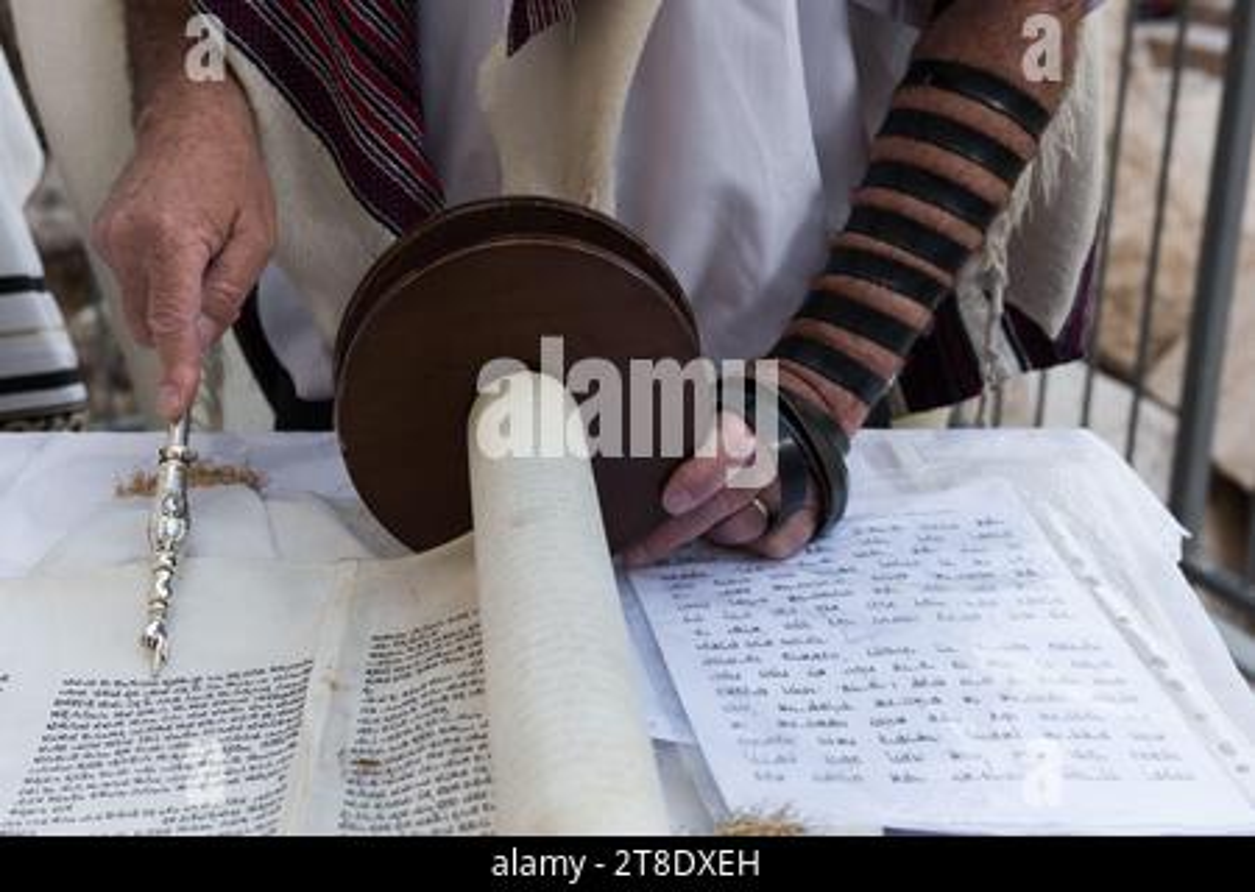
range to the wooden scroll roller (meters): 1.30
measured depth of pixel column 453, row 313 (meters): 1.29
camera range to the rolled parchment (meters): 1.14
spatial distance the rolled parchment located at column 556, row 631 to pixel column 132, row 531 (meters): 0.41
viewer distance to pixel column 729, row 673 (meters): 1.31
pixel column 799, row 623 z distance from camera (meters): 1.36
the wooden scroll roller located at column 489, row 321 to pixel column 799, row 623 straight line (meters): 0.25
distance from camera to pixel column 132, row 531 (meters): 1.45
